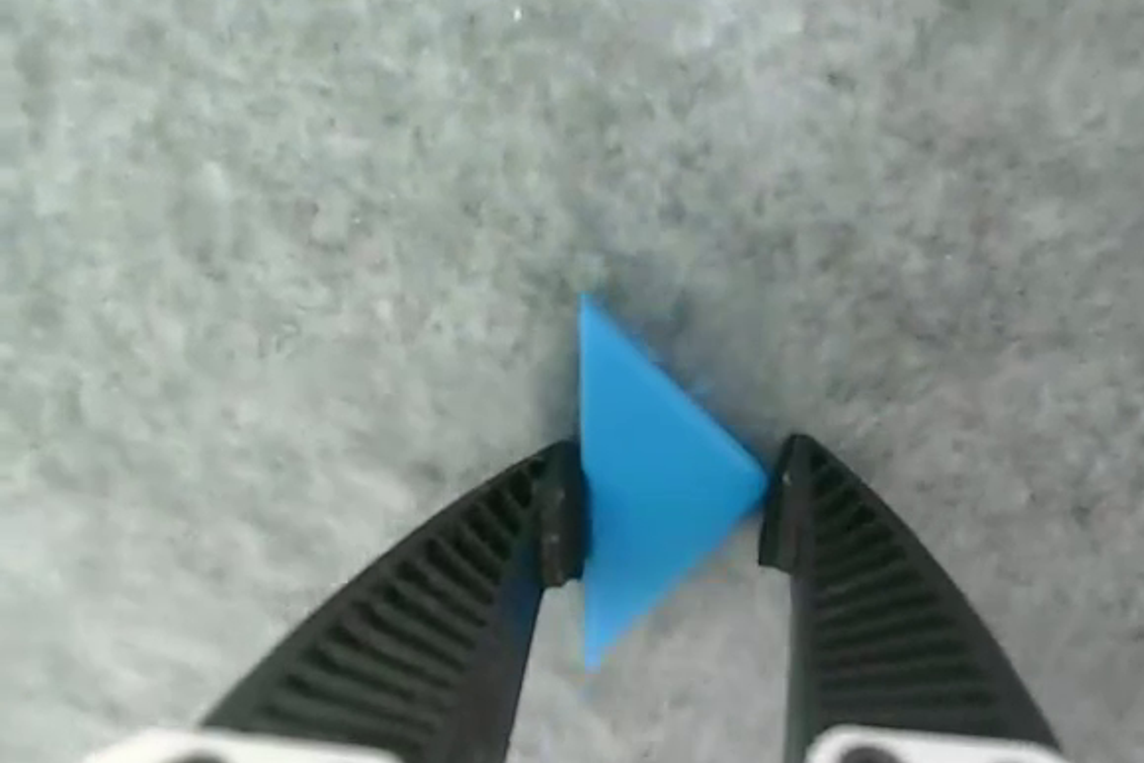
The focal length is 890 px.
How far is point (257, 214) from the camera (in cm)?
11.3
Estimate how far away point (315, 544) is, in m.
0.124
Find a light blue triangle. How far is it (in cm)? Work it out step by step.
Location: (645, 431)
Opposite edges: (588, 481), (766, 477)
Apparent span = √((766 - 588)² + (481 - 477)²) = 178 px
True span ≈ 2.3 cm
Depth = focal length · true span / apparent span = 890 · 2.3 / 178 = 11.5 cm
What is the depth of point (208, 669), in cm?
12.8
